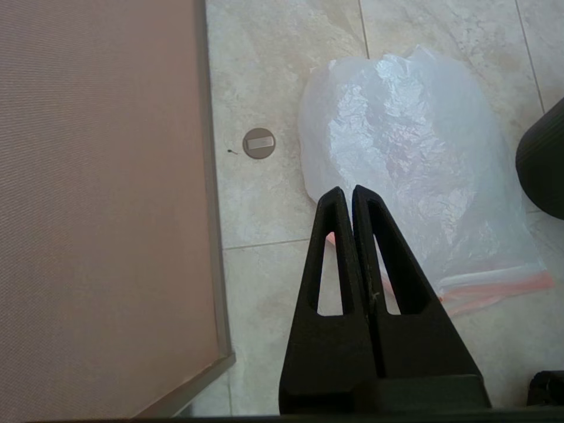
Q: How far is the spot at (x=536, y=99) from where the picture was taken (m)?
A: 0.695 m
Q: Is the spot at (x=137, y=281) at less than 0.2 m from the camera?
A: No
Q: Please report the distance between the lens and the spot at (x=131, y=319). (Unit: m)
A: 0.366 m
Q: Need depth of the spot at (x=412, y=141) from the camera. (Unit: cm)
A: 52.9 cm
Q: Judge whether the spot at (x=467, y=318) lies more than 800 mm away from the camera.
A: No
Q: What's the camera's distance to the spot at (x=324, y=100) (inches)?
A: 21.5 in
